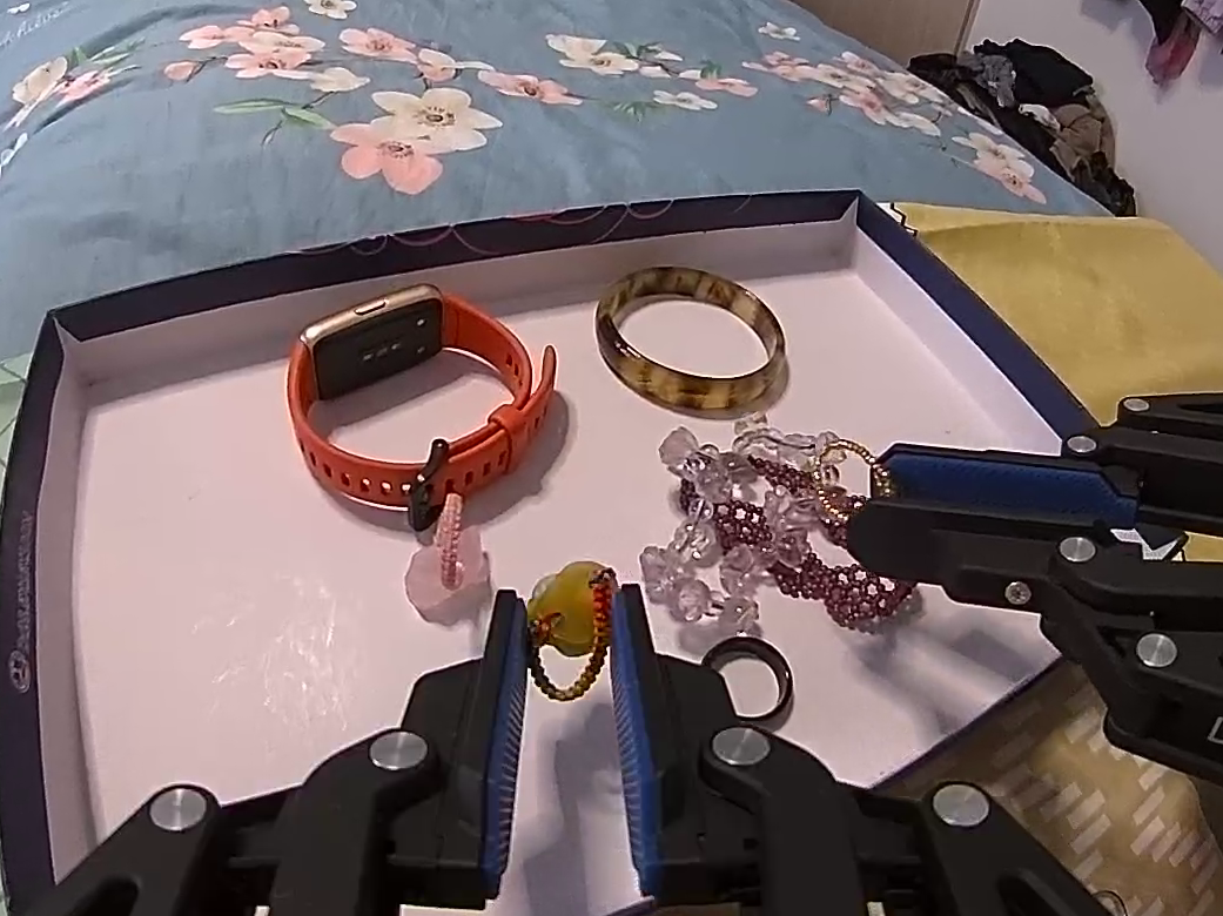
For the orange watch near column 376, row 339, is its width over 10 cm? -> no
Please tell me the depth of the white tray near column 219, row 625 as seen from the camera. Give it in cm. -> 15.1 cm
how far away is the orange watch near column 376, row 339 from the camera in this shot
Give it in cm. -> 19.6 cm
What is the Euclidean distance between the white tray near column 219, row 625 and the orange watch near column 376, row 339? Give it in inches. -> 3.5 in
